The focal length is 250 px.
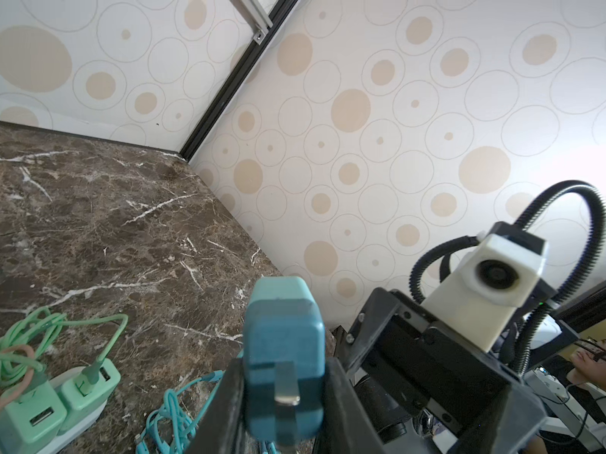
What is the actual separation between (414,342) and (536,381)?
70.9 centimetres

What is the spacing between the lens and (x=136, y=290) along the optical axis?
0.364m

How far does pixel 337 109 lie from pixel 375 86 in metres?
0.107

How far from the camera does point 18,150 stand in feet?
1.196

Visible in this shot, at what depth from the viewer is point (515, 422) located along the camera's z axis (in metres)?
0.151

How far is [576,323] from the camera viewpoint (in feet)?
2.125

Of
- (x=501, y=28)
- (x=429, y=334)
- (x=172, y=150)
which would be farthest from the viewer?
(x=172, y=150)

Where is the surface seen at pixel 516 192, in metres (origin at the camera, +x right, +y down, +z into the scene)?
(0.502, -0.078, 0.649)

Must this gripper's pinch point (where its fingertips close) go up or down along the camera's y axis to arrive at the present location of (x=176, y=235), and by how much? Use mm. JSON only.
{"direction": "up", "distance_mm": 33}

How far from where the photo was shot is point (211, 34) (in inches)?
23.81

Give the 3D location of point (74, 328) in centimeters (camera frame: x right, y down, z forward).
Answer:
(-26.8, 11.1, 27.5)

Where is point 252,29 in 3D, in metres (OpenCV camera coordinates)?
(-0.140, -0.505, 0.687)

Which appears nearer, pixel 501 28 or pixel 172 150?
pixel 501 28

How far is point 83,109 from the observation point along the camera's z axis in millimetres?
498

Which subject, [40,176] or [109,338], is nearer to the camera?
[109,338]

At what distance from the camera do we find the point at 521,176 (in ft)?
2.108

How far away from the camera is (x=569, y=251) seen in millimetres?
645

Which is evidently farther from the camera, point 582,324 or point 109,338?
point 582,324

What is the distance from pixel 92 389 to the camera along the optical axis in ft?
0.633

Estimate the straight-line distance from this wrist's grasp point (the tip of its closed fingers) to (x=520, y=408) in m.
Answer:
0.157

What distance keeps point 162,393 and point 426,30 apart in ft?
2.829

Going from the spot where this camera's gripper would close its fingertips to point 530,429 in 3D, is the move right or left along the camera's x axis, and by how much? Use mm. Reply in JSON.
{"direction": "right", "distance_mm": 132}

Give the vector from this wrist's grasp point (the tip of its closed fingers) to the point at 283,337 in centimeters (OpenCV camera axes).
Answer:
(0.2, -1.8, -1.3)

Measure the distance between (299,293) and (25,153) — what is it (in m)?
0.538

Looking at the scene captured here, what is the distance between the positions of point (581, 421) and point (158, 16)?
123.3 cm

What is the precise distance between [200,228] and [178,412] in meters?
0.374

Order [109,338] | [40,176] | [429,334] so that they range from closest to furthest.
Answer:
1. [429,334]
2. [109,338]
3. [40,176]
